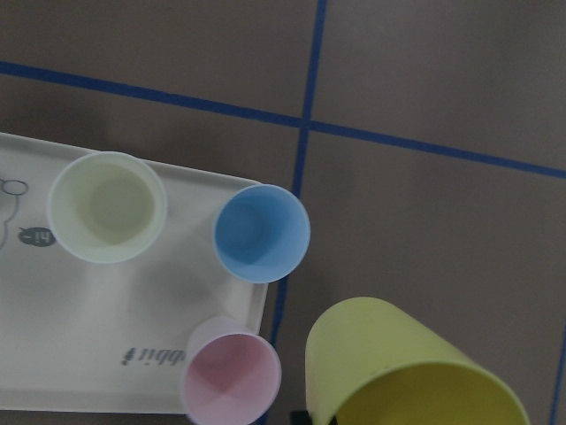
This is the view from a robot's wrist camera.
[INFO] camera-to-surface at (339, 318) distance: 0.193 m
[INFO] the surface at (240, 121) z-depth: 0.394 m
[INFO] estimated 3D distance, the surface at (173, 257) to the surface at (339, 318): 0.224 m
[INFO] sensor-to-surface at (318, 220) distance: 0.421 m
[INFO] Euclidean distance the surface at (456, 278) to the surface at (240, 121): 0.302 m
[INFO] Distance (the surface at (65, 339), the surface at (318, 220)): 0.256 m
